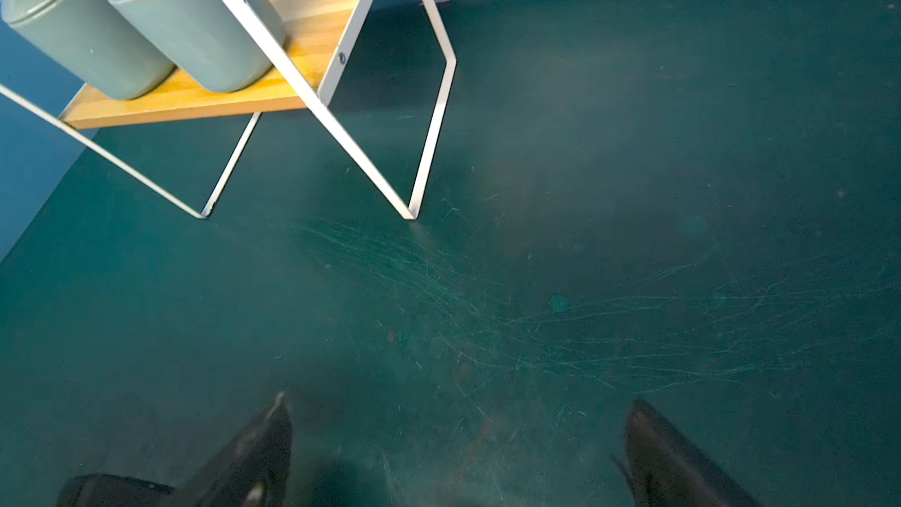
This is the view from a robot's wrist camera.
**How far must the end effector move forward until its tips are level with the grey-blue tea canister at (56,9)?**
23.0cm forward.

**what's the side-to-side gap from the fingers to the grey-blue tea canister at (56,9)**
27.5cm left to line up with the grey-blue tea canister at (56,9).

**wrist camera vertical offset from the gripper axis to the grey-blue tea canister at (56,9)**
Approximately 9.0cm up.

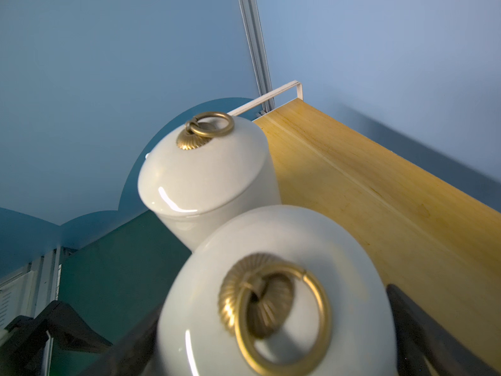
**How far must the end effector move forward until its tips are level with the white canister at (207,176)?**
3.0cm forward.

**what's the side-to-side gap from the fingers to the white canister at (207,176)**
3.6cm left to line up with the white canister at (207,176).

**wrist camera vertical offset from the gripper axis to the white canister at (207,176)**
Approximately 4.4cm up.

